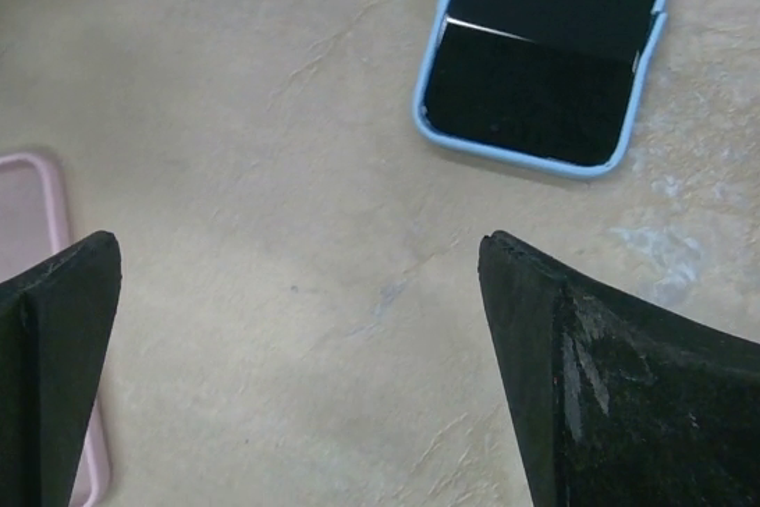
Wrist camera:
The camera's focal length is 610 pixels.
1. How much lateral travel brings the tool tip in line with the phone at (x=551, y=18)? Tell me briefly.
Should be 8.9 cm to the right.
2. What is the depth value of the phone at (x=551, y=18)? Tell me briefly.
Roughly 21.4 cm from the viewpoint.
